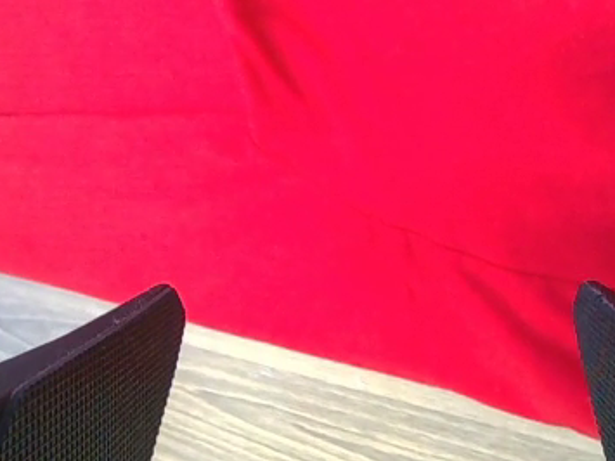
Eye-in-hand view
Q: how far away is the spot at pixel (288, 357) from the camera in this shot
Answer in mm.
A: 331
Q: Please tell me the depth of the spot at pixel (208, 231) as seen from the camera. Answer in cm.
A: 34.5
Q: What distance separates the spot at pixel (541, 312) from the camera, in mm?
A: 232
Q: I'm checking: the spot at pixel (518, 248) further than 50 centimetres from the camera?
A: No.
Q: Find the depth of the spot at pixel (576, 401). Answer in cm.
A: 23.0
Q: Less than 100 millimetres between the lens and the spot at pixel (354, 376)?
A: No.
